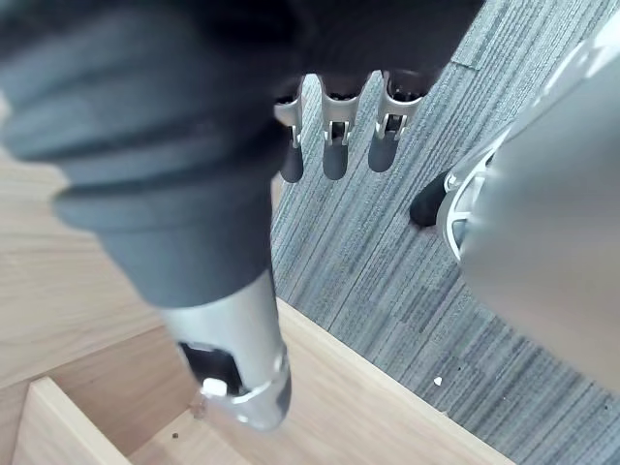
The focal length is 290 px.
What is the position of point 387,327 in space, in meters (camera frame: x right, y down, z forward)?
(0.182, 0.174, 0.611)

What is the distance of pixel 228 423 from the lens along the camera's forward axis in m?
0.69

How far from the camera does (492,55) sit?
50.5 cm

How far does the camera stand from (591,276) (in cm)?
11.8

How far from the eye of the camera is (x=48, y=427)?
29.0 cm

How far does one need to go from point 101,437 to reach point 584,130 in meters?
0.42

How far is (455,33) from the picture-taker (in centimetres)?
6.1

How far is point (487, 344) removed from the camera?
0.55 m

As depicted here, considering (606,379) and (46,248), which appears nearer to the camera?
(606,379)

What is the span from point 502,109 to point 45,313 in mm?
706

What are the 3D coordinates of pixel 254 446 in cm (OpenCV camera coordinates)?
(-10.5, 45.9, 66.9)

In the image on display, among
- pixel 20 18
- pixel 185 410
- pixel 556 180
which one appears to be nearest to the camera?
pixel 20 18

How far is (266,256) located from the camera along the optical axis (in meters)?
0.06

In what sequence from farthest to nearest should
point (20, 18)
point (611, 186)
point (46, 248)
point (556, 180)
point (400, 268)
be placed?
point (400, 268) → point (46, 248) → point (556, 180) → point (611, 186) → point (20, 18)

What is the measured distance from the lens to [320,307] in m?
0.66

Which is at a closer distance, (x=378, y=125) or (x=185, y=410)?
(x=378, y=125)

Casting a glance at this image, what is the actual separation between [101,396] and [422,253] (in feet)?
1.89

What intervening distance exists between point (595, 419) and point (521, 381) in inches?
5.06

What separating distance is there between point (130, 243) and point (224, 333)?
0.98 inches

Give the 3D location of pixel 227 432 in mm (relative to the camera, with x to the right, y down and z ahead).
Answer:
(-172, 443, 693)

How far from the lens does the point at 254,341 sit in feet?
0.21

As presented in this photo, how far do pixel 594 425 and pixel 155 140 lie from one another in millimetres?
772

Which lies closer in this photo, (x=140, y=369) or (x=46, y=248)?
(x=46, y=248)
